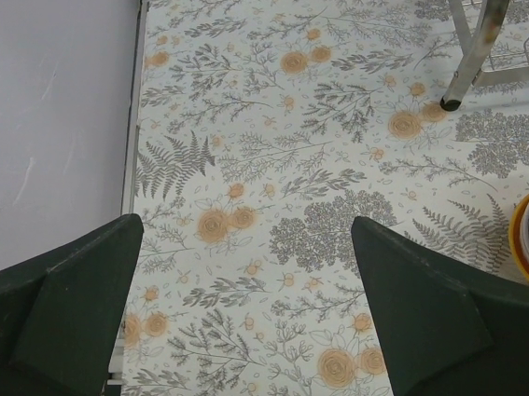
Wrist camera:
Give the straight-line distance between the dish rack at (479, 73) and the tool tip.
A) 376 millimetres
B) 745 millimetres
A
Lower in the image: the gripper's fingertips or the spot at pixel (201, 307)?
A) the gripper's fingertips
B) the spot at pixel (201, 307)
B
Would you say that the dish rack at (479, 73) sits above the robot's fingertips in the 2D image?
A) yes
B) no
A
